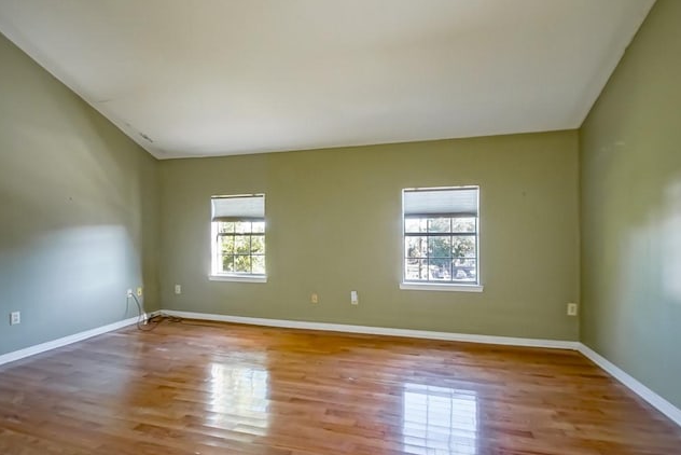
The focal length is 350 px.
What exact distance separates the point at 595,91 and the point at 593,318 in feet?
7.01

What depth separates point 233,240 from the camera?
4961mm

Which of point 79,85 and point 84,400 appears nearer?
point 84,400

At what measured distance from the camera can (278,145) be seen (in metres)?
4.47

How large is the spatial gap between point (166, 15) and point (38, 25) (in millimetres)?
1322

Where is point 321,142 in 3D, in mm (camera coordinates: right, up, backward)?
(-233, 1044, -4345)

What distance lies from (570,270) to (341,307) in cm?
257

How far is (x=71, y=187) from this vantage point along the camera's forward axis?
3.97 metres

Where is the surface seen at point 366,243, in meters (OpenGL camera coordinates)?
(0.32, -0.19, -4.29)

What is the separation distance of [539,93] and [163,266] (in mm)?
5171

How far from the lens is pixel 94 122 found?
4.19 metres

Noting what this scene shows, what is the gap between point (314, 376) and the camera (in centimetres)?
302

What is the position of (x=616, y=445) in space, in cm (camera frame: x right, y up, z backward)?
(161, -127, -205)

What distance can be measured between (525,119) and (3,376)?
211 inches

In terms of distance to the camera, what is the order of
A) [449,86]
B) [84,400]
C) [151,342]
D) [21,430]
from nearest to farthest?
[21,430] → [84,400] → [449,86] → [151,342]

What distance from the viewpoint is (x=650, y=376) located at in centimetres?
255

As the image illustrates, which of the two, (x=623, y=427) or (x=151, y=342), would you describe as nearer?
(x=623, y=427)

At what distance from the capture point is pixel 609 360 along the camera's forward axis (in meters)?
3.10

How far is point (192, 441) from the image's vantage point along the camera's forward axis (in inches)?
82.0

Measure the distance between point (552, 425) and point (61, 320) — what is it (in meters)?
4.71

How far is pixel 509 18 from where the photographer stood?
2553 millimetres

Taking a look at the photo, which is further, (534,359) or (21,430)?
(534,359)

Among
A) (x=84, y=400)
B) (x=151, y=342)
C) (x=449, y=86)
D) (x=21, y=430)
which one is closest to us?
(x=21, y=430)
